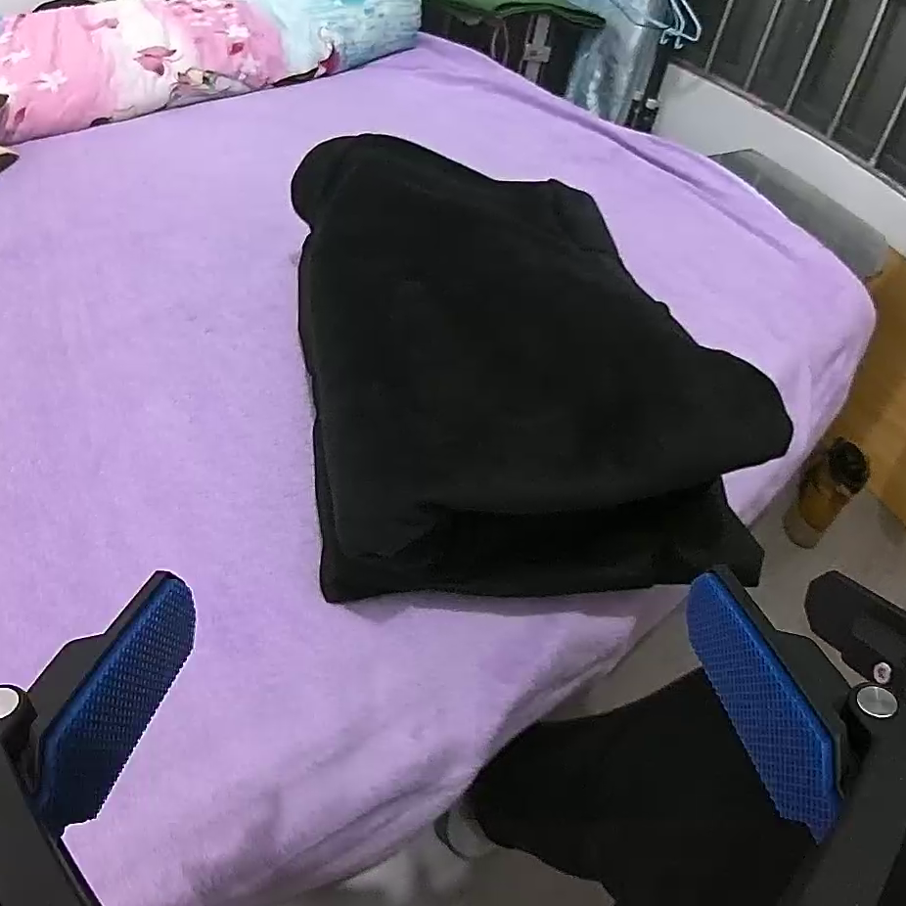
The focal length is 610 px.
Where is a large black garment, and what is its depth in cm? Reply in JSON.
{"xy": [524, 430], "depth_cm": 32.5}
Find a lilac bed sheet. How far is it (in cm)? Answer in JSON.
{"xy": [63, 403], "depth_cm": 42.5}
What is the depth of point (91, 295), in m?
0.516
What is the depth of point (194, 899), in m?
0.247
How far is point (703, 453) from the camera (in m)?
0.304
